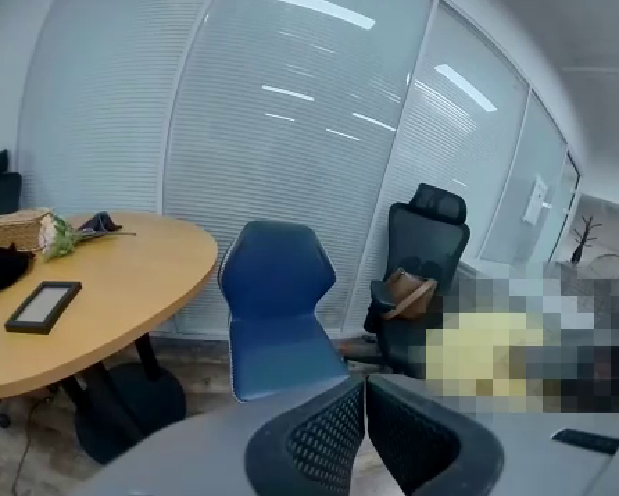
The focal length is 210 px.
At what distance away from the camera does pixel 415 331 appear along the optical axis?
793 millimetres

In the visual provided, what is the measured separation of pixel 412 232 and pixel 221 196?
93.4 centimetres

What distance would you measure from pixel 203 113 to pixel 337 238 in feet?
2.818

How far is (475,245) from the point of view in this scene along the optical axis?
4.141 feet

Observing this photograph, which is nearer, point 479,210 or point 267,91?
point 267,91

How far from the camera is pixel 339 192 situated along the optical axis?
1.023 meters

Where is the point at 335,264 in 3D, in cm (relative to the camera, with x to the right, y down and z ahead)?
(13.9, 9.1, 114.7)

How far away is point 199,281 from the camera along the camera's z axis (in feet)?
1.570

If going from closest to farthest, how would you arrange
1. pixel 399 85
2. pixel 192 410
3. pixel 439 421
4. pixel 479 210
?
pixel 439 421
pixel 192 410
pixel 399 85
pixel 479 210

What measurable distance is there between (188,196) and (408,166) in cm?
108.9

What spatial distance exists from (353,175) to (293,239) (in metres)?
0.472

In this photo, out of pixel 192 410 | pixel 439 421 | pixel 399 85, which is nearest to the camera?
pixel 439 421

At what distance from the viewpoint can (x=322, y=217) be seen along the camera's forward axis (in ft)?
3.458

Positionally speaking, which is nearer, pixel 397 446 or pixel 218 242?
pixel 397 446

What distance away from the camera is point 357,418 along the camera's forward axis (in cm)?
8.1

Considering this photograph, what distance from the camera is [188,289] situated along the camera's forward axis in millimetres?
437

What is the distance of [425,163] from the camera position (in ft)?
3.332

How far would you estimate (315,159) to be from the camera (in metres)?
0.962

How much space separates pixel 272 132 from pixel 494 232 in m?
1.687

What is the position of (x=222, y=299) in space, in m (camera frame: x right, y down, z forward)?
(-0.479, 0.268, 1.128)

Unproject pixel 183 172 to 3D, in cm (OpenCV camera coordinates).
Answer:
(-56.7, -33.6, 90.6)

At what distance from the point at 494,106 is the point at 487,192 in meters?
0.608
